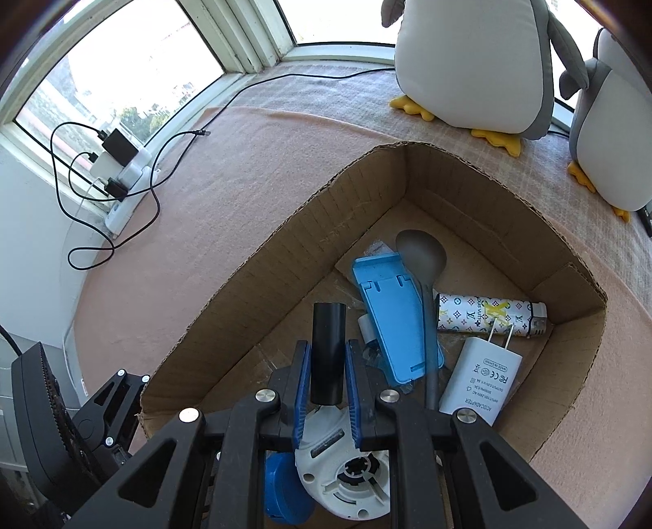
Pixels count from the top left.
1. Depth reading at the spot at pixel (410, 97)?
206 millimeters
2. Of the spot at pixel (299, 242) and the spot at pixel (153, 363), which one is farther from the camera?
the spot at pixel (153, 363)
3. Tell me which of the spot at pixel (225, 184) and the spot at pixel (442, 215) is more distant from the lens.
the spot at pixel (225, 184)
